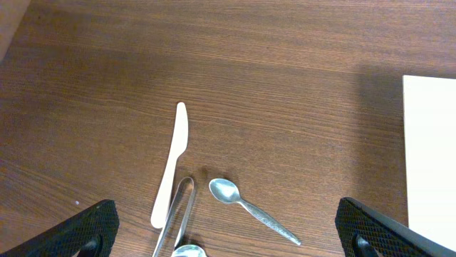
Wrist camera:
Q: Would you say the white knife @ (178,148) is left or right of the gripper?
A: left
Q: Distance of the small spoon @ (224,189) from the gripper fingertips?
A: 21.7cm
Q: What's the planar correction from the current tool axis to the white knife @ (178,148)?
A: left: 7.3cm / down: 10.1cm
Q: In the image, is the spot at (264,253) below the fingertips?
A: yes
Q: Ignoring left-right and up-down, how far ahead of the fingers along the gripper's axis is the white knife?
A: 21.8cm
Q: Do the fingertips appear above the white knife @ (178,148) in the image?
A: no
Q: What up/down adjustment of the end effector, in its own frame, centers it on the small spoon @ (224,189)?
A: down: 13.5cm
